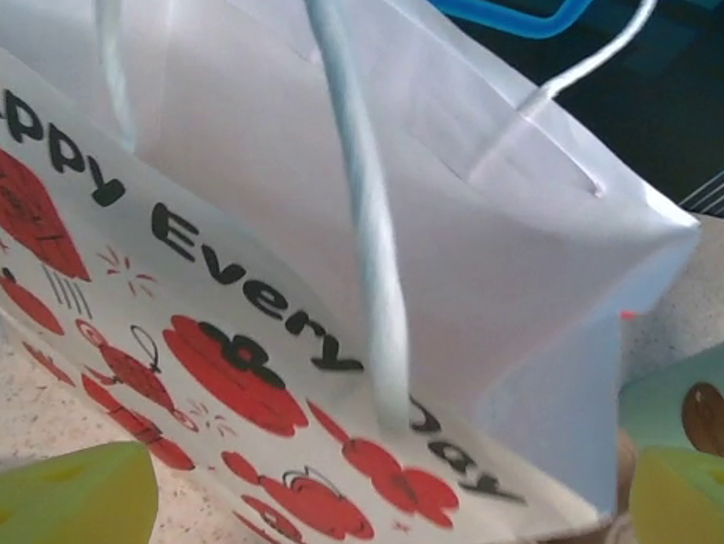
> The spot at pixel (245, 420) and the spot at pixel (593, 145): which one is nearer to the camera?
The spot at pixel (593, 145) is closest.
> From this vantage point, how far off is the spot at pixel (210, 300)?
It's about 16.4 centimeters away.
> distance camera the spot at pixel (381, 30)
About 19.9 centimeters from the camera.
